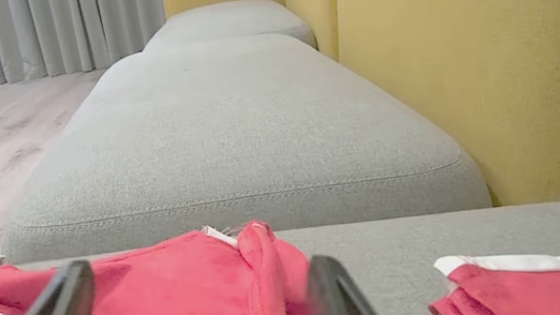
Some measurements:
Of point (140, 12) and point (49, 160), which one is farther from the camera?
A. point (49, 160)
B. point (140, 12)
B
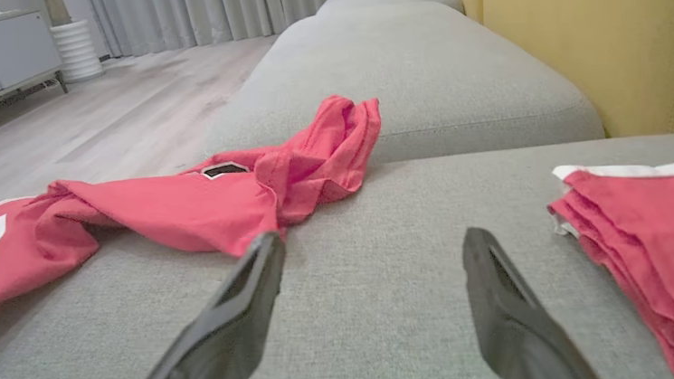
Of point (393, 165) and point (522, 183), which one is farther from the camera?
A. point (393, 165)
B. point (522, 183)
A
